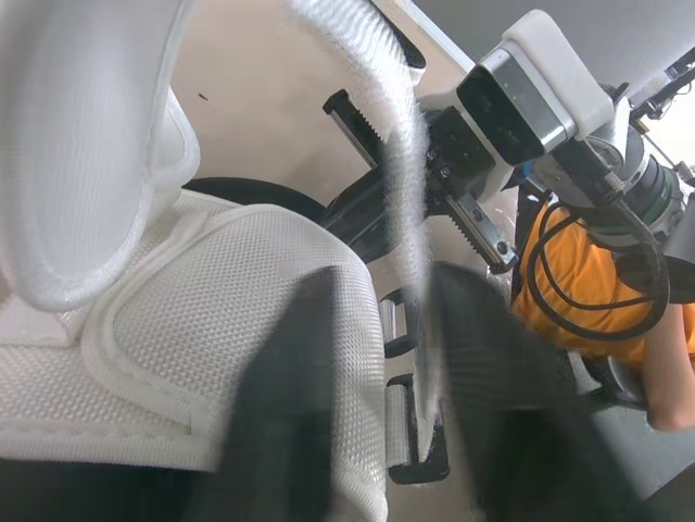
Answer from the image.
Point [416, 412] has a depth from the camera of 11 centimeters.
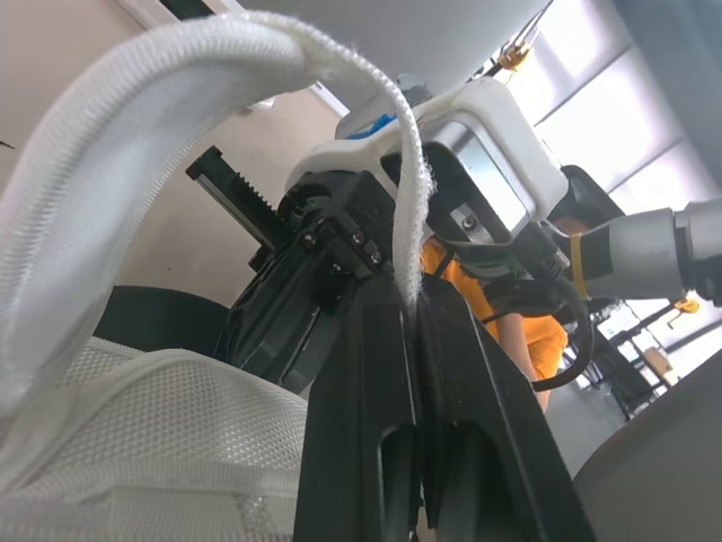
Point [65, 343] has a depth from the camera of 8 centimeters.
